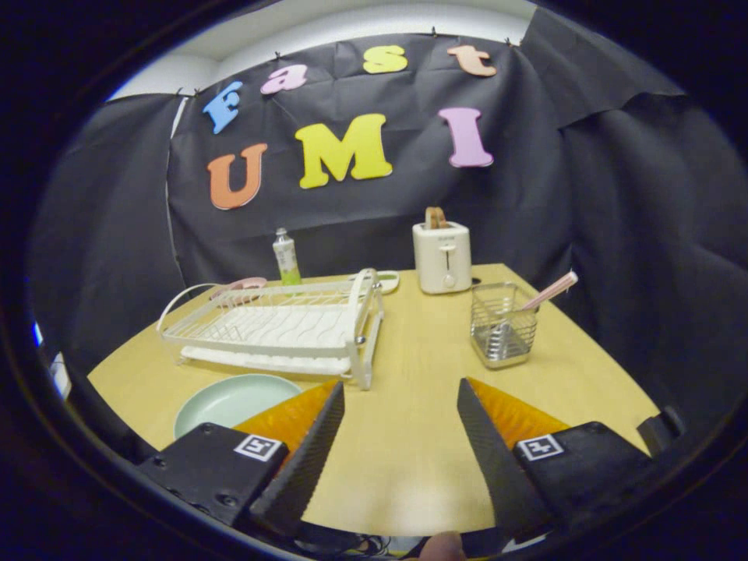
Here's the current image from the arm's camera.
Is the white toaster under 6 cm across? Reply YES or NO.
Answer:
NO
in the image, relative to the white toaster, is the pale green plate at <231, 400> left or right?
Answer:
left
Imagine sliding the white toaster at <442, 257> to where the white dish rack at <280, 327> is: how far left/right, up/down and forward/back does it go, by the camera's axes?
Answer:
left by 32.8 cm, down by 16.6 cm, back by 10.5 cm
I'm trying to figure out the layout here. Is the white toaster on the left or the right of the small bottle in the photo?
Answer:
right
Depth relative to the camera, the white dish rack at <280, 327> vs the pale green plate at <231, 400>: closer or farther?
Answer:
farther
